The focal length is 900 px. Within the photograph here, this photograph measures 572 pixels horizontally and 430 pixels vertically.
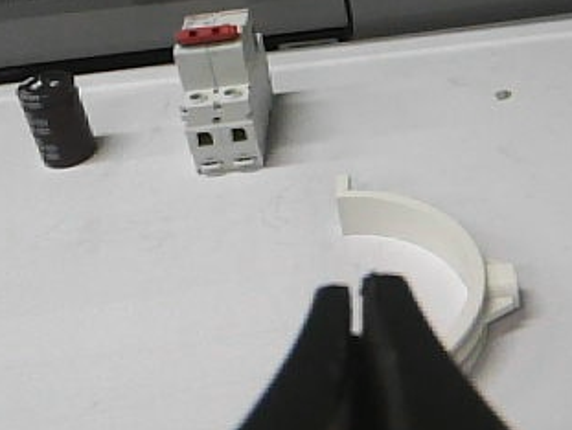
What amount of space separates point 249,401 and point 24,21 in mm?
340

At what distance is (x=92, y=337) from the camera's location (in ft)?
1.29

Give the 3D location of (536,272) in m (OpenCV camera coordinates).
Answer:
(0.103, 0.024, 0.374)

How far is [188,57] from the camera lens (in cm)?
45.3

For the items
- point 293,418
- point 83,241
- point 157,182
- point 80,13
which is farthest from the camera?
point 80,13

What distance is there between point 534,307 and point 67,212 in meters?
0.24

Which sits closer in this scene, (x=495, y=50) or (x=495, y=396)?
(x=495, y=396)

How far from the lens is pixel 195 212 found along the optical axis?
453 mm

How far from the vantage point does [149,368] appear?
1.220ft

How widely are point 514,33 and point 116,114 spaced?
0.25 metres

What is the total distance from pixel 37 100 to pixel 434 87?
217 millimetres

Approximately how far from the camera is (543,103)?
0.47m

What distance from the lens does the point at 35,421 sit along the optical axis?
14.19 inches

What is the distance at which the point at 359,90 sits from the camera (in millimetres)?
522

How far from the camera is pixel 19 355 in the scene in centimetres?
39.2

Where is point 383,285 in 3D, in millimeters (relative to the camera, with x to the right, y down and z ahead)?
(12, 9, 112)

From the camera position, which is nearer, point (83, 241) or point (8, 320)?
point (8, 320)
